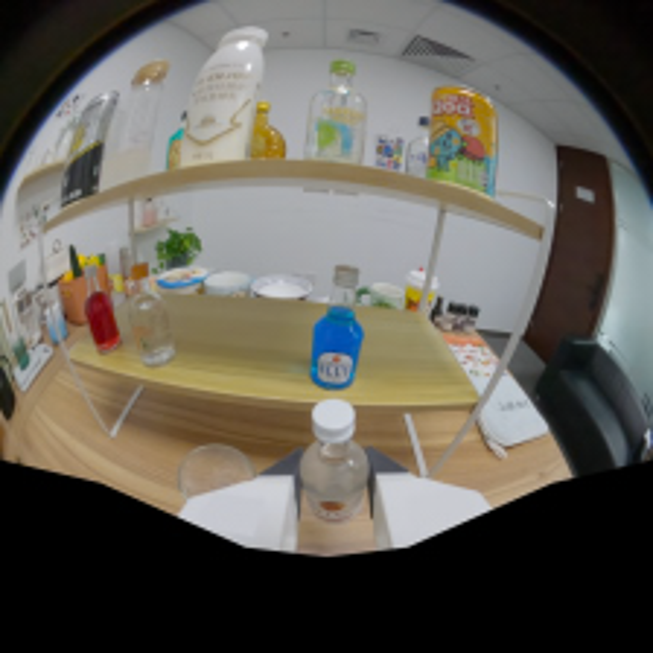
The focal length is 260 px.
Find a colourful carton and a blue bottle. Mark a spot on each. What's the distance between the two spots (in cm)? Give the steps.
Colourful carton: at (462, 138), depth ≈ 11.2 cm
Blue bottle: at (336, 351), depth ≈ 19.0 cm
Gap in the image plane ≈ 16.4 cm
Depth gap = 19.0 − 11.2 = 7.8 cm
Distance = √(gap in the image plane² + depth gap²) = √(16.4² + 7.8²) = 18.2 cm
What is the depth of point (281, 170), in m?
0.114
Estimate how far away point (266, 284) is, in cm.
65.1
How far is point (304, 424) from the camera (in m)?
0.365
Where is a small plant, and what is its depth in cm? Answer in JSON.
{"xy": [179, 246], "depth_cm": 119.7}
